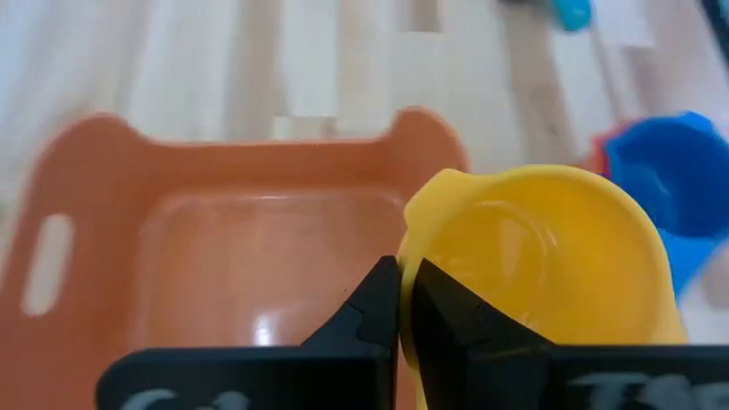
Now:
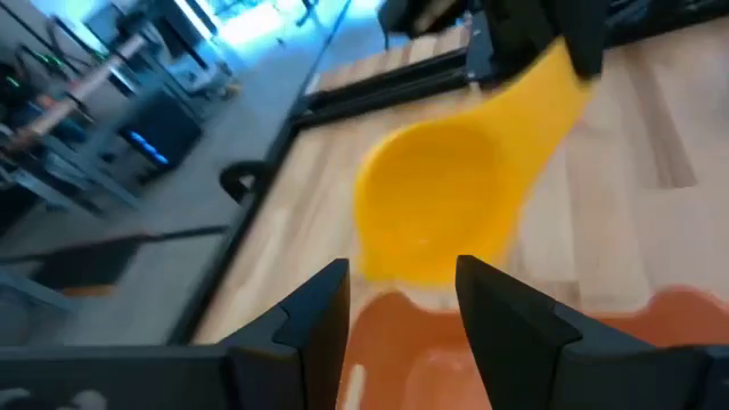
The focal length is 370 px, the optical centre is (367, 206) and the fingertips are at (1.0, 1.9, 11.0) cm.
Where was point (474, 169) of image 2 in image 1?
out of view
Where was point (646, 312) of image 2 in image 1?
[387, 138]
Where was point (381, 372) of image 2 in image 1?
[96, 224]
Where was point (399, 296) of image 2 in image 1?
[112, 124]
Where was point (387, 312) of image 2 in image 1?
[96, 145]
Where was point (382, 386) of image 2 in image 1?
[100, 241]
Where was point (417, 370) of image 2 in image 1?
[155, 220]
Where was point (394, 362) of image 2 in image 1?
[118, 211]
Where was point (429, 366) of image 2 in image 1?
[173, 214]
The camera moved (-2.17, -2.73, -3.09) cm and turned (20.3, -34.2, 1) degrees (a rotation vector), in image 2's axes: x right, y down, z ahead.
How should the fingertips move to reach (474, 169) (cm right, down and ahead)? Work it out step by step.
In image 1: out of view, so can't triangulate
Depth by eye ≈ 15.1 cm
Right of the camera = (x - centre x) × depth / focal length = (474 - 367) × 15.1 / 370 = 4.4 cm
Down from the camera = (y - centre y) × depth / focal length = (169 - 206) × 15.1 / 370 = -1.5 cm
Offset = (right, down, depth) - fingertips = (4.4, -1.5, 15.1) - (1.0, 1.9, 11.0) = (3.4, -3.4, 4.1) cm
Between the fingers? no
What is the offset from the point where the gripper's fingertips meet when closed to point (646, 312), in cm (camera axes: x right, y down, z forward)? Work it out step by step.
In image 1: (387, 138)
Lens distortion: small
Corrected for the turn = (387, 138) rotated by (-20.3, 34.2, -1) degrees = (651, 272)
Parallax in y = 272 - 312 = -40 px
Pixels from centre = 272 - 206 = 66 px
Depth = (focal length × move down - pixels from centre × move ahead) / parallax = (370 × (-2.73) - 66 × (-3.09)) / (-40) = (-1010.1 - (-203.94)) / (-40) = -806.16 / (-40) = 20.2 cm
Right of the camera ≈ 15.5 cm
Down from the camera ≈ 5.9 cm
Offset = (right, down, depth) - fingertips = (15.5, 5.9, 20.2) - (1.0, 1.9, 11.0) = (14.5, 4.0, 9.2) cm
Between the fingers? no
